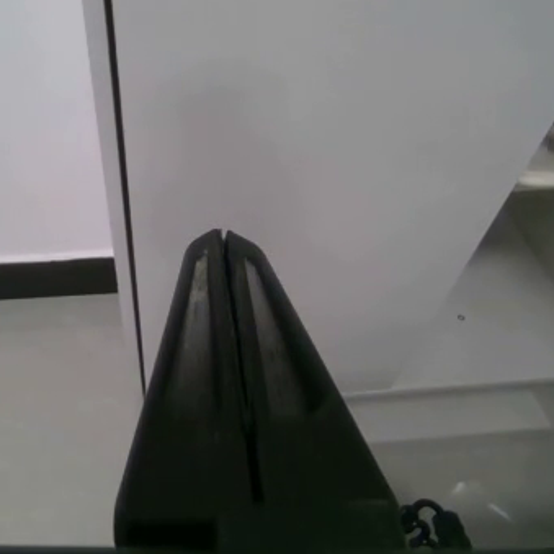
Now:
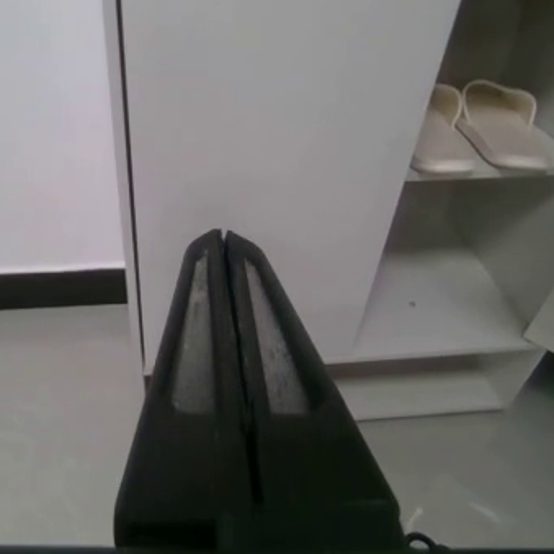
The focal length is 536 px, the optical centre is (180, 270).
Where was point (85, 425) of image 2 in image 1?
[77, 447]
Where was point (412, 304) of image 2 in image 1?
[466, 324]
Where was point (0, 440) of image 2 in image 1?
out of view
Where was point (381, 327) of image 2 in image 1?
[428, 355]
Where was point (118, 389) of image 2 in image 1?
[114, 402]
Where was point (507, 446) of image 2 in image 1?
out of view
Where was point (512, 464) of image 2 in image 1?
out of view
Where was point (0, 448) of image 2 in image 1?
out of view
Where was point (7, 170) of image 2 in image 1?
out of view
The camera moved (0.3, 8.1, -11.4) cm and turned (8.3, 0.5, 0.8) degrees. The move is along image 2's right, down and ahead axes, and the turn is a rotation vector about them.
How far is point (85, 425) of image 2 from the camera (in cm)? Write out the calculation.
In image 1: (77, 447)
Lens distortion: small
With the camera's turn undone = (77, 447) rotated by (-8.3, -0.5, -0.8) degrees = (69, 540)
Parallax in y = 540 − 425 = 115 px
Pixels from centre = 540 − 270 = 270 px
Depth = (focal length × move down − pixels from centre × move ahead) / parallax = (536 × 8.1 − 270 × (-11.4)) / 115 = (4341.6 − (-3078)) / 115 = 7419.6 / 115 = 64.5 cm
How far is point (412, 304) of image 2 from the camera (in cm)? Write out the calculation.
In image 1: (466, 324)
Lens distortion: small
With the camera's turn undone = (466, 324) rotated by (-8.3, -0.5, -0.8) degrees = (468, 400)
Parallax in y = 400 − 304 = 96 px
Pixels from centre = 400 − 270 = 130 px
Depth = (focal length × move down − pixels from centre × move ahead) / parallax = (536 × 8.1 − 130 × (-11.4)) / 96 = (4341.6 − (-1482)) / 96 = 5823.6 / 96 = 60.7 cm
